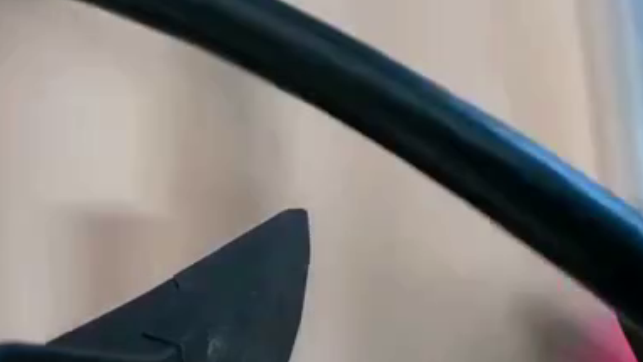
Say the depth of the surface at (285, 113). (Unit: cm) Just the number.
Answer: 29.8
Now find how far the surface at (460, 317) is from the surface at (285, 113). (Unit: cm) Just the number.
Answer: 14.5
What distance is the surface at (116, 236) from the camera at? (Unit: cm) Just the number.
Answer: 33.5
